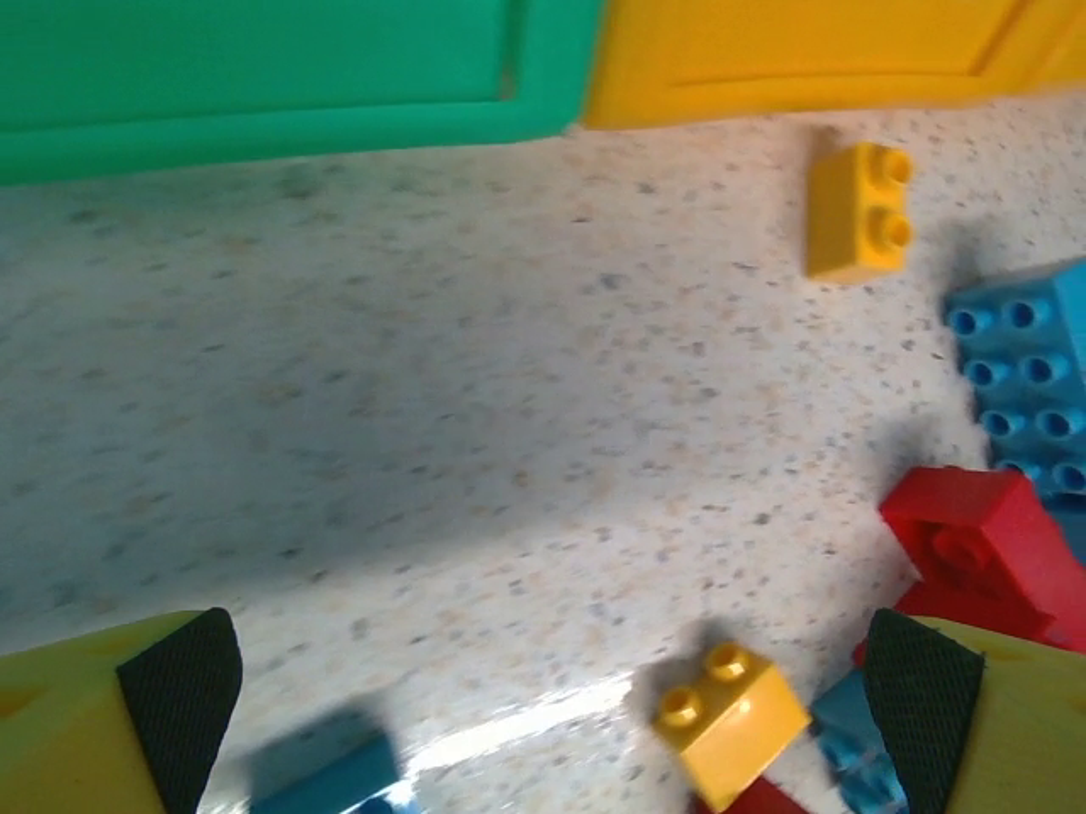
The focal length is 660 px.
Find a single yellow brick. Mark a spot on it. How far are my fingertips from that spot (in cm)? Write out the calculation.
Where the fingertips would meet: pixel (551, 648), depth ~ 9.3 cm
Single yellow brick: pixel (861, 207), depth ~ 16.3 cm
Forward = object depth - fingertip depth = 16.3 - 9.3 = 7.0 cm
Right of the fingertips ~ 7.8 cm
Down from the fingertips ~ -8.4 cm
Straight-line distance = sqrt(forward**2 + right**2 + down**2) = sqrt(7.0**2 + 7.8**2 + (-8.4)**2) = 13.4 cm
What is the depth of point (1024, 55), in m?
0.16
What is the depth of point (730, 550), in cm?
17.0
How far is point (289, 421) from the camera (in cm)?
13.6
